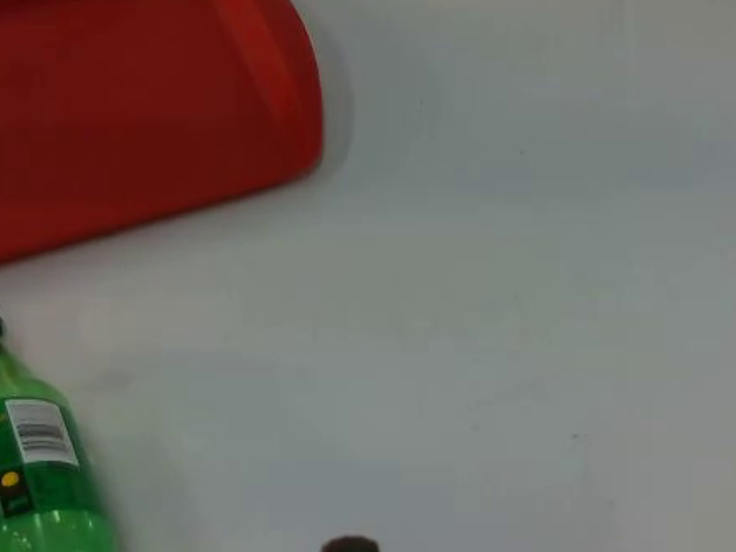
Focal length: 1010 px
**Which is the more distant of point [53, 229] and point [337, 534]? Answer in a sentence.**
The farther one is point [53, 229].

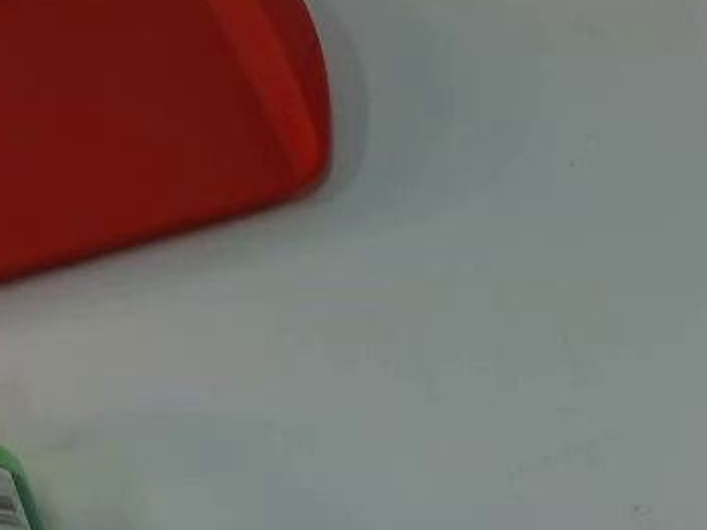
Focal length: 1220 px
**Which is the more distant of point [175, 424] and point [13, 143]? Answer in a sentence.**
The farther one is point [13, 143].

